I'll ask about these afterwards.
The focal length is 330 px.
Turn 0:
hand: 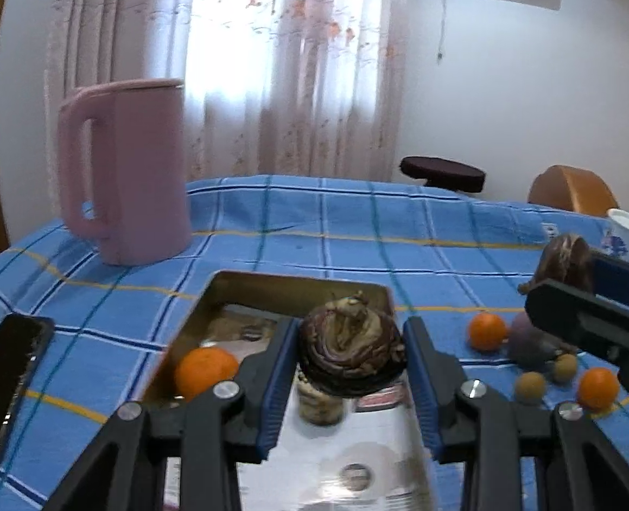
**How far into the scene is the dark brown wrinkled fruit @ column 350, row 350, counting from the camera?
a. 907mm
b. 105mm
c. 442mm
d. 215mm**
b

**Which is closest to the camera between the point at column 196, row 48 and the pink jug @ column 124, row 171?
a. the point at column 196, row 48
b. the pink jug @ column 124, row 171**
b

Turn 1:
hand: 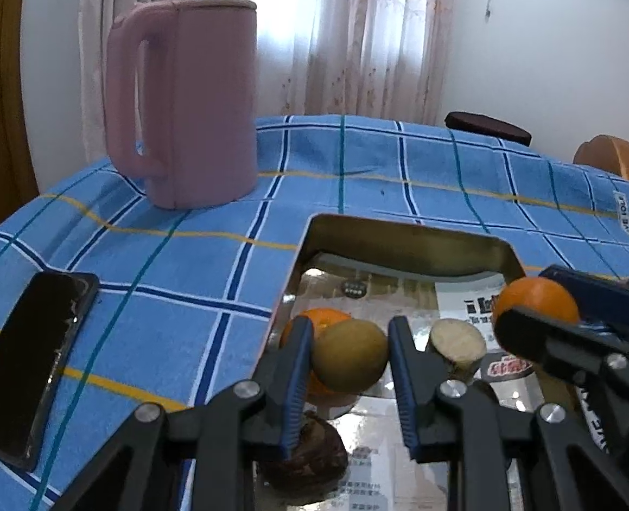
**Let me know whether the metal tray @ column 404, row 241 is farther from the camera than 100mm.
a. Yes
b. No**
a

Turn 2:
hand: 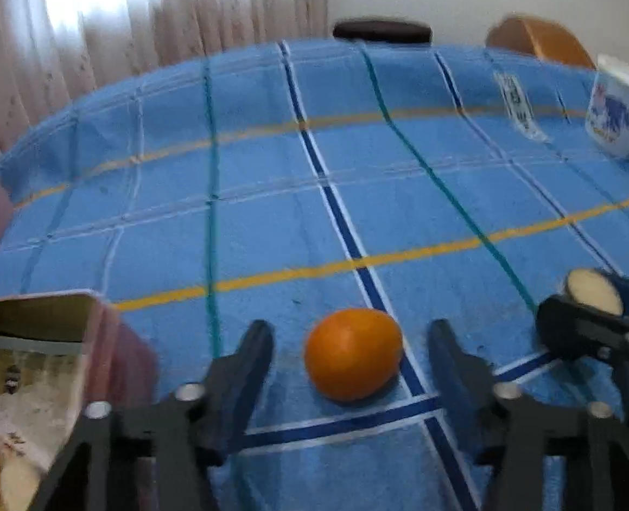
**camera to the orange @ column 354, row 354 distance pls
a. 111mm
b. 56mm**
a

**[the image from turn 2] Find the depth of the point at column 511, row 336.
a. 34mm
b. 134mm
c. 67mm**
b

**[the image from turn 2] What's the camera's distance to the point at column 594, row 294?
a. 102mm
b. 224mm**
a

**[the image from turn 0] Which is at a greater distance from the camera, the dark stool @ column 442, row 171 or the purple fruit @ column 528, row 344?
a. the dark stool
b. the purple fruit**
a

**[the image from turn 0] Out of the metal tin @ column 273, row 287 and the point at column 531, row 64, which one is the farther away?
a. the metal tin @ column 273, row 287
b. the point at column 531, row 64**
b

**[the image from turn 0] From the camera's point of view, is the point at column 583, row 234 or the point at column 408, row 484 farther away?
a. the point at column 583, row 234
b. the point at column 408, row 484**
a

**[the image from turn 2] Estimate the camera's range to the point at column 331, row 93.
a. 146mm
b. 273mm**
b

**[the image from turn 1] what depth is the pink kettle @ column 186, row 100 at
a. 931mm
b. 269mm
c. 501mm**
b

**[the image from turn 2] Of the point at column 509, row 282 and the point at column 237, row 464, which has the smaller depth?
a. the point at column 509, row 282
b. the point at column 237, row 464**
b

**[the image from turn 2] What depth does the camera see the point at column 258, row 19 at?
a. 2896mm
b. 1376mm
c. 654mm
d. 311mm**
b

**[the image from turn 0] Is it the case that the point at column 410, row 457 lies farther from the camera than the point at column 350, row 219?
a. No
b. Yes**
a

